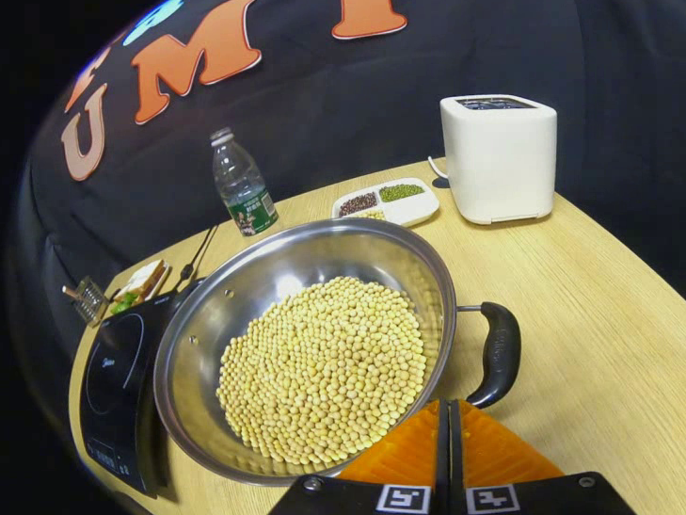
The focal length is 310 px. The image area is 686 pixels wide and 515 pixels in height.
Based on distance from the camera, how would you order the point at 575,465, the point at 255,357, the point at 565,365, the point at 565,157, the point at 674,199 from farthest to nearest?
the point at 565,157 > the point at 674,199 > the point at 255,357 > the point at 565,365 > the point at 575,465

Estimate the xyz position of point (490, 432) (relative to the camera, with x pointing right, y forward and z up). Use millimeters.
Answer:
(52, 89, -79)

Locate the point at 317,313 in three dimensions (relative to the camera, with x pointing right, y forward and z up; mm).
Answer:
(-26, 284, -59)

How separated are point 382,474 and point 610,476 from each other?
0.156 m

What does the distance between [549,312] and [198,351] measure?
34.2cm

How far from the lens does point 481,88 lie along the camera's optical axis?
0.559 m

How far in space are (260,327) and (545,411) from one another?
268 mm

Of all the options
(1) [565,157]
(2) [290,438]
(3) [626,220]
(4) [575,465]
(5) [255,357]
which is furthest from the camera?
(1) [565,157]

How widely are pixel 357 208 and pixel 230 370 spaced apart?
0.312m

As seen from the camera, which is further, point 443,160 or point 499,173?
point 443,160

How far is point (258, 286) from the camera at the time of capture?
32.4 centimetres

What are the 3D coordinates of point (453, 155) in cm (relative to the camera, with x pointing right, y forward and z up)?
(12.7, 33.7, 14.6)

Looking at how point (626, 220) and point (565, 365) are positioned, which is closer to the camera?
point (565, 365)

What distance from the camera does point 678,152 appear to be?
284 mm

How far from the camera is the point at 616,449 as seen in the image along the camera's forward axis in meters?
0.089

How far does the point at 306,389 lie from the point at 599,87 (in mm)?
900

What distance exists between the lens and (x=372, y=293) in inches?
10.89

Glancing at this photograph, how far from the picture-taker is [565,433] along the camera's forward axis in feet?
0.393

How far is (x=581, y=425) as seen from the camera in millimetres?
118

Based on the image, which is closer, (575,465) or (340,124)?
(575,465)

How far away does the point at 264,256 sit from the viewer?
325 millimetres

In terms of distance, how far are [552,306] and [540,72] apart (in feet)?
2.360

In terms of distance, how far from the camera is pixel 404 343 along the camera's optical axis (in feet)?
0.721
